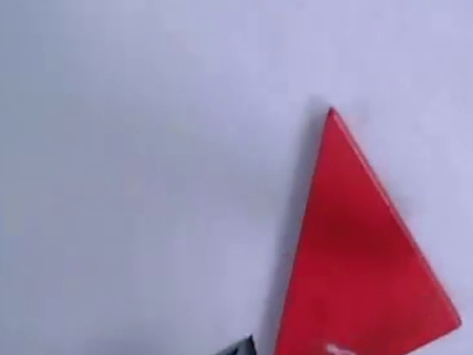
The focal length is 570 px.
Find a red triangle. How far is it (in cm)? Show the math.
Position in the image: (366, 300)
Edges: (294, 265), (450, 300)
Size in pixels = √((450 - 294)² + (300 - 265)²) = 160 px
True size ≈ 4.5 cm
Depth = focal length · true size / size in pixels = 570 · 4.5 / 160 = 16.0 cm
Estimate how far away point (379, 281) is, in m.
0.16
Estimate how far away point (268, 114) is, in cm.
15.9
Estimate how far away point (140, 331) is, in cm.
18.2
